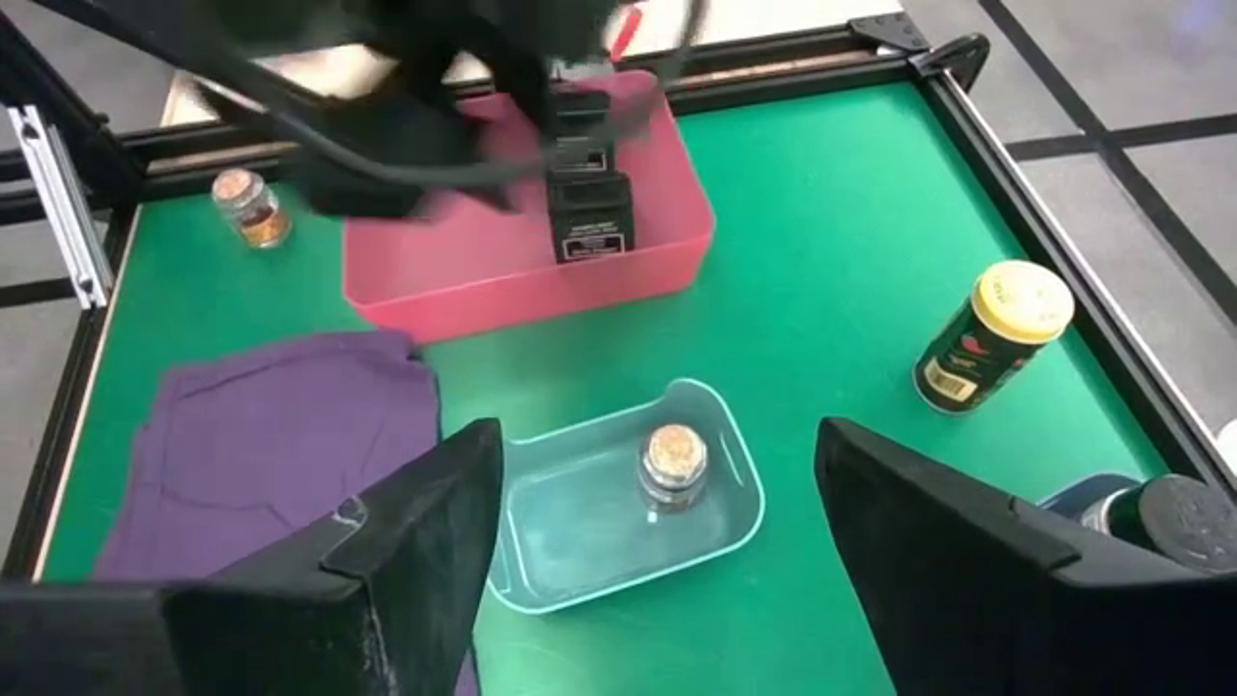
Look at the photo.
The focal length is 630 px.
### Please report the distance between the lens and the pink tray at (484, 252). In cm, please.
~51.0 centimeters

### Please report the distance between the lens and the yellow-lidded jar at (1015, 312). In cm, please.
~34.0 centimeters

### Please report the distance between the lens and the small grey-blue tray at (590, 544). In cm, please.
~38.6 centimeters

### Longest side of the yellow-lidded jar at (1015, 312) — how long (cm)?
~11.3 centimeters

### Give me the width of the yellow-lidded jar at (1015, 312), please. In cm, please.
~4.7 centimeters

